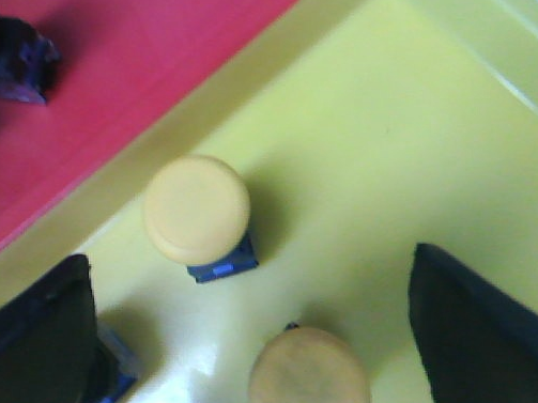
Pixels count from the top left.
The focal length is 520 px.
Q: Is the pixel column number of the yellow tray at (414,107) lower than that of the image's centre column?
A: no
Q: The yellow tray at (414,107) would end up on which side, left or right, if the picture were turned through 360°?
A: right
